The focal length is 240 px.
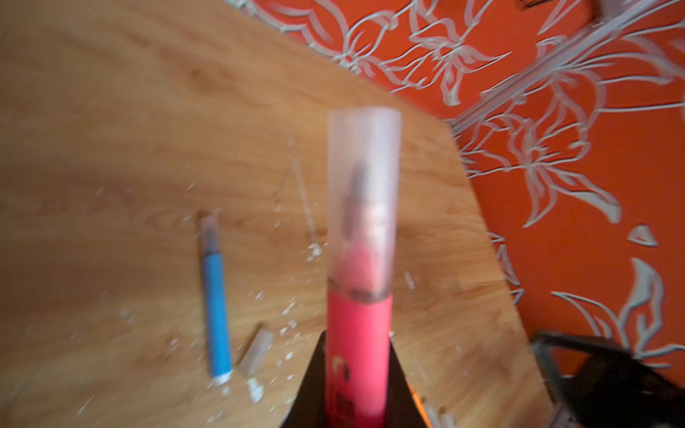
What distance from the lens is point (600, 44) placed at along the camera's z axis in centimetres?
56.8

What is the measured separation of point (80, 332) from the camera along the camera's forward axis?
16.6 centimetres

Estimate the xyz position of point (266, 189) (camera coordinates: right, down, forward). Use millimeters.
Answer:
(-99, -18, 293)

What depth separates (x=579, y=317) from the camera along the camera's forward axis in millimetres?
562

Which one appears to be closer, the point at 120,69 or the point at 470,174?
the point at 120,69

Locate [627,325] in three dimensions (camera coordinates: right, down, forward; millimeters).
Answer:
(588, 238, 507)

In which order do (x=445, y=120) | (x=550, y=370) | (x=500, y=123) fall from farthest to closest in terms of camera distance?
(x=445, y=120), (x=500, y=123), (x=550, y=370)

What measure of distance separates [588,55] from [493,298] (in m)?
0.598

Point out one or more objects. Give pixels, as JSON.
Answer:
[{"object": "translucent cap", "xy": [365, 177]}]

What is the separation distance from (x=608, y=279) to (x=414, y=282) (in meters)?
0.487

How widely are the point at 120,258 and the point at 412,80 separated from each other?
64.6 centimetres

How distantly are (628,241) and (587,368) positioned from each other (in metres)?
0.524

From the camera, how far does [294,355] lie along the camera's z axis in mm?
244

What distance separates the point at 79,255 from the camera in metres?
0.179

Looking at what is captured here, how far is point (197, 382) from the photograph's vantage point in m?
0.193

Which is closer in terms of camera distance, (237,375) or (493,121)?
(237,375)

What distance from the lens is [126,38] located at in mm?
256

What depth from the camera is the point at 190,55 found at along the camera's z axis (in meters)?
0.295
